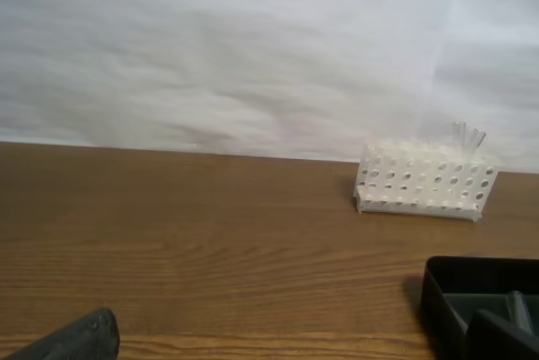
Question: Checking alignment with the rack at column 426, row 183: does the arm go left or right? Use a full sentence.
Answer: To line up with the rack at column 426, row 183, the gripper must shift right.

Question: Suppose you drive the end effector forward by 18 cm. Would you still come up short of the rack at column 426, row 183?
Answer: yes

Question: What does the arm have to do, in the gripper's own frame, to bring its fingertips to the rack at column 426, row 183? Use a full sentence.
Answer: The TCP reaches the rack at column 426, row 183 after a tool-frame translation of 16.2 cm to the right, 12.4 cm down and 38.5 cm forward.

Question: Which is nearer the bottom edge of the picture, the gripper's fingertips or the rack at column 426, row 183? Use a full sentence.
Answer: The gripper's fingertips are closer to the bottom edge than the rack at column 426, row 183.

